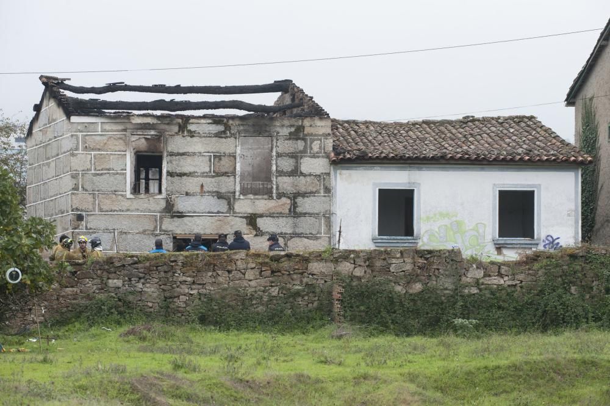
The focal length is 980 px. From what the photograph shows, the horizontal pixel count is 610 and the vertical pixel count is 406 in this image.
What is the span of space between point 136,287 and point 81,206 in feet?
18.5

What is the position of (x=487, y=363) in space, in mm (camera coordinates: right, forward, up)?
(2587, 13867, -2272)

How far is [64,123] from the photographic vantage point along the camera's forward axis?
22.7m

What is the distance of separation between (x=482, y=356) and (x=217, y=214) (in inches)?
376

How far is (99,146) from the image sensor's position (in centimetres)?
2236

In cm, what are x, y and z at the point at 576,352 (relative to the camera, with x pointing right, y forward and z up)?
(400, 1445, -220)

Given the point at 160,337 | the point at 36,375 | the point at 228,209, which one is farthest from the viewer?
the point at 228,209

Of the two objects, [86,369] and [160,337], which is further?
[160,337]

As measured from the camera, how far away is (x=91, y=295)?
17.1m

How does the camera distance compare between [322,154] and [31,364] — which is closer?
[31,364]

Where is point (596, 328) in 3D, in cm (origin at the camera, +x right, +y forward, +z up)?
(513, 1722, -221)

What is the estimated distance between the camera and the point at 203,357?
563 inches

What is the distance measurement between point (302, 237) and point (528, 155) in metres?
5.68

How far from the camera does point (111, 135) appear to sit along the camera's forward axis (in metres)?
22.4

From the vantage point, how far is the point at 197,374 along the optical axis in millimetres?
12906

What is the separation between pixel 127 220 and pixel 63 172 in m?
1.99

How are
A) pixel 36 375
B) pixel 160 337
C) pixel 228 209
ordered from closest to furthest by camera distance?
pixel 36 375, pixel 160 337, pixel 228 209

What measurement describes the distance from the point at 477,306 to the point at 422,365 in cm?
373

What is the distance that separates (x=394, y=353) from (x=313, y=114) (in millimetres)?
9490

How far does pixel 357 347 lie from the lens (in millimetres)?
15398

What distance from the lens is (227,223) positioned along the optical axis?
22.4m

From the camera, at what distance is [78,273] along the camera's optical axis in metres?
17.1

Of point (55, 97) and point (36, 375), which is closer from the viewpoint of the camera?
point (36, 375)
